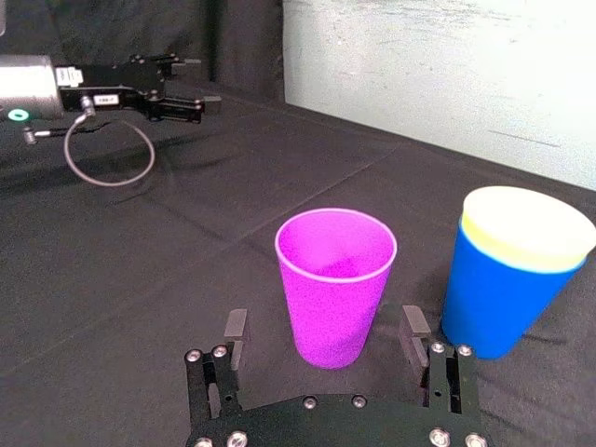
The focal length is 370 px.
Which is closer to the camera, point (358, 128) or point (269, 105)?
point (358, 128)

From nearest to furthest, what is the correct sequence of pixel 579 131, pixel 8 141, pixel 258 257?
pixel 258 257, pixel 8 141, pixel 579 131

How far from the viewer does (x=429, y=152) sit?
49.4 cm

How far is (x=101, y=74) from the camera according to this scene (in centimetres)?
36.0

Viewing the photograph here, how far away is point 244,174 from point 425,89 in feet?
1.671

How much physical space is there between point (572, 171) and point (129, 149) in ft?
2.369

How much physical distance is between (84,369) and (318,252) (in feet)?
0.522

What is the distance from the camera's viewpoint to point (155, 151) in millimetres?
500

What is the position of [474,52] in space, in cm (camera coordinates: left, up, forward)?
(-31.7, 32.5, 66.7)

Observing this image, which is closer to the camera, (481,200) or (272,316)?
(481,200)

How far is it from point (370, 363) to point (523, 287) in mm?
98

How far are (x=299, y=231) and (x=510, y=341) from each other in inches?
5.55

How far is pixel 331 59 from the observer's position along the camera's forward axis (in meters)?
0.898

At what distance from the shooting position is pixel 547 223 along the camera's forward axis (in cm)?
18.3

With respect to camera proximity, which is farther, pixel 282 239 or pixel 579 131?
pixel 579 131

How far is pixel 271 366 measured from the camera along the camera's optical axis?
0.734ft

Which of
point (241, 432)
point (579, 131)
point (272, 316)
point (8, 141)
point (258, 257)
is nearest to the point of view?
point (241, 432)

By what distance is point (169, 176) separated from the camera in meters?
0.435

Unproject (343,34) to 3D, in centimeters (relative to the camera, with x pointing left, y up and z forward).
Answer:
(-9.6, 45.2, 84.7)

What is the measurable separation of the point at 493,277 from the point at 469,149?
0.640m

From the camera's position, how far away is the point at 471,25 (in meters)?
0.653

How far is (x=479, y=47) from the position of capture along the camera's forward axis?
658 millimetres

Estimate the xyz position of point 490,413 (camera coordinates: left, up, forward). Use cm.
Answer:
(-10.4, -10.1, 20.0)
